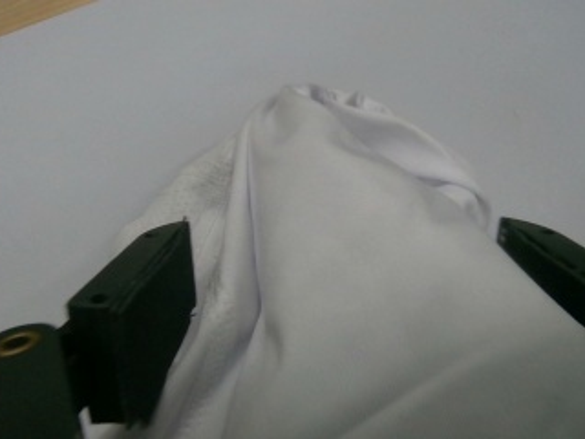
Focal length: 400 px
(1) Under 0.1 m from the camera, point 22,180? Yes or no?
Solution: no
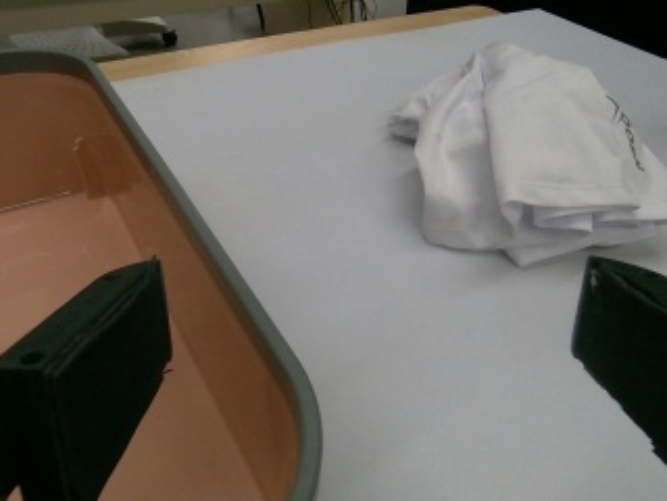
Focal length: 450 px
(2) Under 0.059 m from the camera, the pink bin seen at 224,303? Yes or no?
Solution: no
